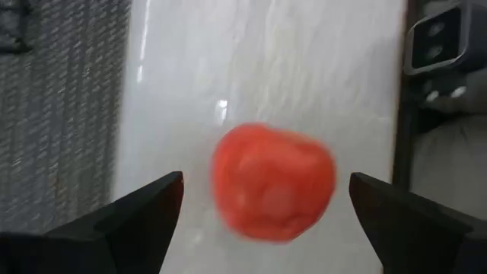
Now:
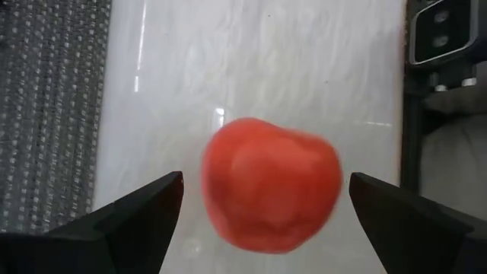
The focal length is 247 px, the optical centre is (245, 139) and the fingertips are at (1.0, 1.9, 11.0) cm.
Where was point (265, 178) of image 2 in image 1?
[268, 178]
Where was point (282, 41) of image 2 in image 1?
[286, 48]
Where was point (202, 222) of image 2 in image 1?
[209, 215]
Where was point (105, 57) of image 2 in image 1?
[124, 61]
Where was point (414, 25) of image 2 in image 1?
[412, 35]
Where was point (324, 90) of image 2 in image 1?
[325, 94]
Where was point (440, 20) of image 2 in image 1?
[436, 30]
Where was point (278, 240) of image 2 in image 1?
[280, 231]
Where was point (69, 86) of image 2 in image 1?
[93, 87]
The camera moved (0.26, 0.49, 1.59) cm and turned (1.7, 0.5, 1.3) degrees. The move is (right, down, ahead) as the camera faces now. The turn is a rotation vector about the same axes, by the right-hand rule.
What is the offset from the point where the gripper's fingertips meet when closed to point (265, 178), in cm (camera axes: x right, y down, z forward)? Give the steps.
Same point in image 1: (268, 178)
Lens distortion: small
With the camera's turn undone = (268, 178) rotated by (-1.7, -0.5, -1.3) degrees = (267, 185)
Shift in y = 185 − 178 = 7 px, too small to triangulate
Estimated depth ≈ 10.7 cm
Right of the camera = (x − centre x) × depth ÷ focal length = (265 − 245) × 10.7 ÷ 247 = 0.9 cm
Down from the camera = (y − centre y) × depth ÷ focal length = (178 − 139) × 10.7 ÷ 247 = 1.7 cm
From the fingertips = (right, down, depth) − fingertips = (0.9, 1.7, 10.7) − (1.0, 1.9, 11.0) = (-0.1, -0.2, -0.3) cm
If I closed now, would that point be between the fingertips? yes
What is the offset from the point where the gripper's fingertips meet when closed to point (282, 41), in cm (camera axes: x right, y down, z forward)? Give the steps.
Same point in image 1: (286, 48)
Lens distortion: small
With the camera's turn undone = (286, 48) rotated by (-1.7, -0.5, -1.3) degrees = (281, 55)
Shift in y = 55 − 41 = 14 px
Pixels from centre = 55 − 139 = -84 px
Depth = (focal length × move down − pixels from centre × move ahead) ÷ shift = (247 × 0.49 − (-84) × 1.59) ÷ 14 = (121.03 − (-133.56)) ÷ 14 = 254.59 ÷ 14 = 18.2 cm
Right of the camera = (x − centre x) × depth ÷ focal length = (282 − 245) × 18.2 ÷ 247 = 2.7 cm
Down from the camera = (y − centre y) × depth ÷ focal length = (41 − 139) × 18.2 ÷ 247 = -7.2 cm
From the fingertips = (right, down, depth) − fingertips = (2.7, -7.2, 18.2) − (1.0, 1.9, 11.0) = (1.7, -9.1, 7.2) cm
If I closed now, would that point be between the fingertips? no
